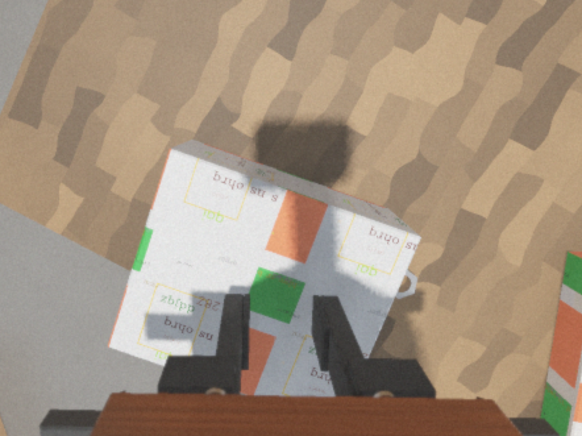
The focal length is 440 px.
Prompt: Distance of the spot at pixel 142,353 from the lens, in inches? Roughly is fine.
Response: Roughly 7 inches.

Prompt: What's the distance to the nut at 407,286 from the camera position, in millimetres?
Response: Roughly 209 millimetres.

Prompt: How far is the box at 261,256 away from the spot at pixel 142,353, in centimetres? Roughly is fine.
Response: Roughly 6 centimetres.

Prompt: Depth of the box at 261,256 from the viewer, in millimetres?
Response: Roughly 159 millimetres.

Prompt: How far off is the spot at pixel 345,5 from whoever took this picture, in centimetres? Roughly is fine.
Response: Roughly 18 centimetres.

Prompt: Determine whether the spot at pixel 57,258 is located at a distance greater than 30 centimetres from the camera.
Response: No.

